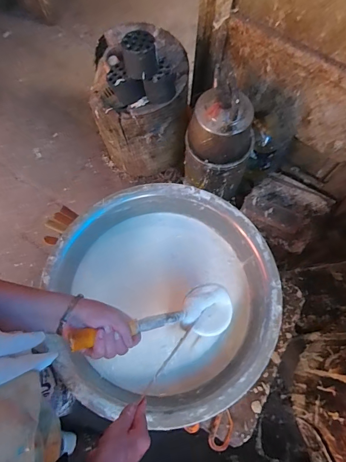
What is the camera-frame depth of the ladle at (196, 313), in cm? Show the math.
Edge pixels: (73, 351), (230, 299)
True size across the view: about 27.7 cm
Apparent size = sqrt((230 - 73)^2 + (351 - 299)^2) = 165 px
Focal length: about 330 px
Depth = focal length * true size / apparent size = 330 * 27.7 / 165 = 55.4 cm
